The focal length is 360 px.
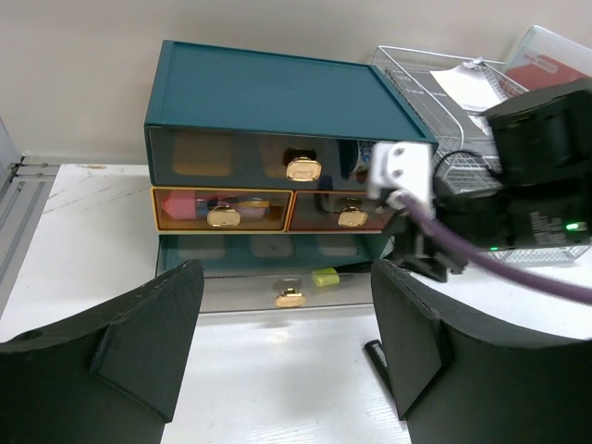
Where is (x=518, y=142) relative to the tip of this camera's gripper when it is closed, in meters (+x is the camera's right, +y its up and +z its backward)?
(0.152, 0.072, -0.089)

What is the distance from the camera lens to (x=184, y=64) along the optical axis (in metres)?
0.463

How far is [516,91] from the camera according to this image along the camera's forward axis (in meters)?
0.666

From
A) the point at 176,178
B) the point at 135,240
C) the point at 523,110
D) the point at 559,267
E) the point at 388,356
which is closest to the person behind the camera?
the point at 388,356

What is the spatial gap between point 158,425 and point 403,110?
464 mm

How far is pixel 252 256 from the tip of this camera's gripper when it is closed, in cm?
39.9

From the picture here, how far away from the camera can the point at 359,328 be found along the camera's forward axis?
0.497 metres

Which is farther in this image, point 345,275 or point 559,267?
point 559,267

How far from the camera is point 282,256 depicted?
55.7 cm

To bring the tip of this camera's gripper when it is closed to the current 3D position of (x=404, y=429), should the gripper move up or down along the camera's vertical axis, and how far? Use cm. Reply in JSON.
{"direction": "down", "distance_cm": 4.3}

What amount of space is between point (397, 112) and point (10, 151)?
648 mm

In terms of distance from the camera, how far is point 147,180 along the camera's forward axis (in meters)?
0.636

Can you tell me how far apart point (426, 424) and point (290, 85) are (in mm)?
452

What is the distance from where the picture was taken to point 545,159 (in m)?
0.232

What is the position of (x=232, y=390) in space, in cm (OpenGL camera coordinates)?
(-7.5, -18.5, -40.8)

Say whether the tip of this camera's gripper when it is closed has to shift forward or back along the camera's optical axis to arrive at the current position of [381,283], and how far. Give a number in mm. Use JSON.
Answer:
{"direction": "back", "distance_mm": 19}

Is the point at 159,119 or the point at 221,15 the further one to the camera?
the point at 221,15

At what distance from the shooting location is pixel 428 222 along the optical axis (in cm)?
28.4

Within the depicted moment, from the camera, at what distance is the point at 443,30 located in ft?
2.073

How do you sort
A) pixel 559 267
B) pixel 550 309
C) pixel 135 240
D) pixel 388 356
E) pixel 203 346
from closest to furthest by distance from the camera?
pixel 388 356, pixel 203 346, pixel 135 240, pixel 550 309, pixel 559 267

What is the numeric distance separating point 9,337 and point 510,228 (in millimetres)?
522

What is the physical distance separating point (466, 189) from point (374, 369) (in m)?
0.270

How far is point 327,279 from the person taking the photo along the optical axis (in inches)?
20.95

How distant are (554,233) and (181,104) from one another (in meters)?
0.364

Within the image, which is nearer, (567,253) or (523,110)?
(523,110)

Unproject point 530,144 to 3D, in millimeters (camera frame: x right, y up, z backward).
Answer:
(151, 54, -234)

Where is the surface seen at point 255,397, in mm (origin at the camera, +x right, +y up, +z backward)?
(-48, -192, -407)
